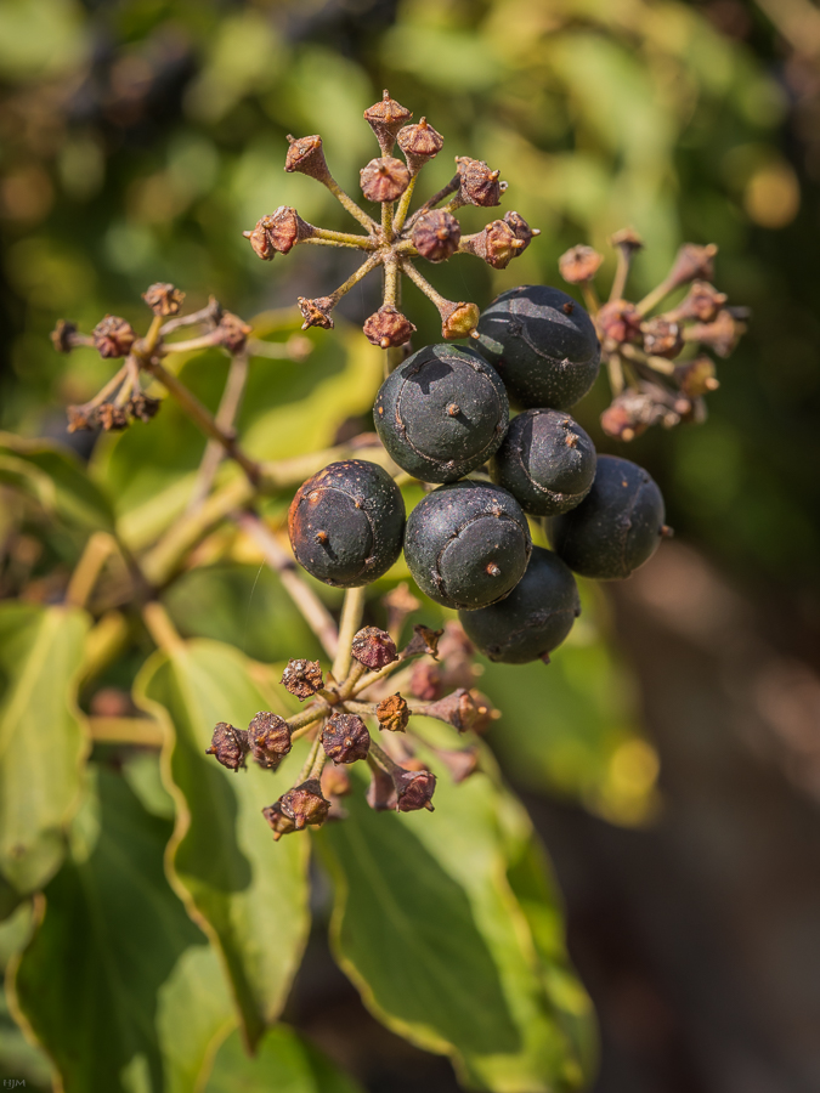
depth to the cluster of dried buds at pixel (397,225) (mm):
78
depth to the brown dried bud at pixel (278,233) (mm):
78
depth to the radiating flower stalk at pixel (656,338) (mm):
96
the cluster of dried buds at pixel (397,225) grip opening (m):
0.016
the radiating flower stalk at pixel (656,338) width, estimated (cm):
1.1
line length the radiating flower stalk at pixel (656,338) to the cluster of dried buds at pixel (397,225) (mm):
26
